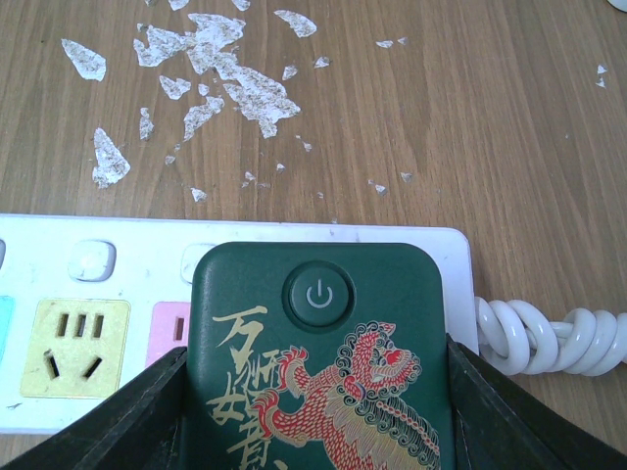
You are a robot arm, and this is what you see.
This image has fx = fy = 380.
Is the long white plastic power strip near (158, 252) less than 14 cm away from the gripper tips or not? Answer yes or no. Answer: yes
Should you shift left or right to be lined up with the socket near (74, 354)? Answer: left
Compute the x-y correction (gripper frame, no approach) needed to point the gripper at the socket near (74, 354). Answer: left 85 mm, down 25 mm
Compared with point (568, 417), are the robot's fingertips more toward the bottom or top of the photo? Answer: top
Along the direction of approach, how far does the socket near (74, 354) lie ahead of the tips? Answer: approx. 30 mm
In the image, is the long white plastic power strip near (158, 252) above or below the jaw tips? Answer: above
